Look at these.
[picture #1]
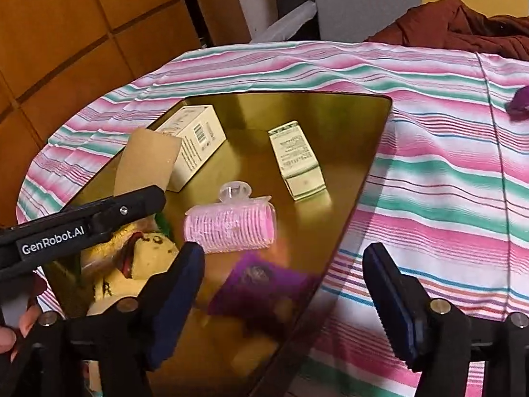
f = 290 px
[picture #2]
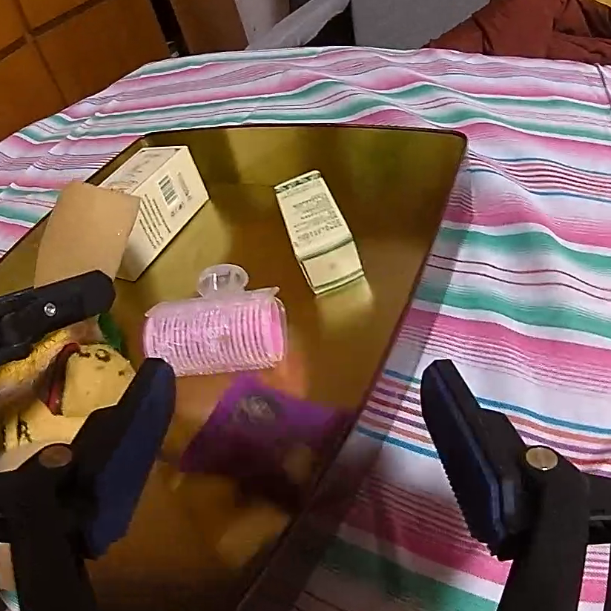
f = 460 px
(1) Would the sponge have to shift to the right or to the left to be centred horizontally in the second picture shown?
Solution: Right
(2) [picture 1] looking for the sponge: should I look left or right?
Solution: Left
